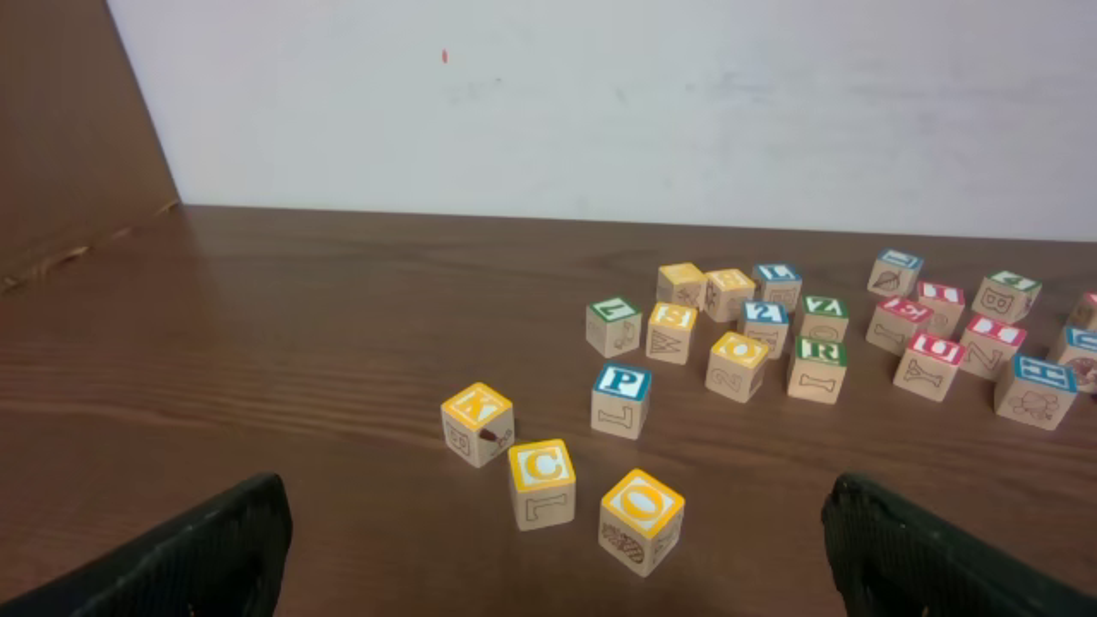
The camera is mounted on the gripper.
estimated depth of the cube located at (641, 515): 25 centimetres
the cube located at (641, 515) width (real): 4 centimetres
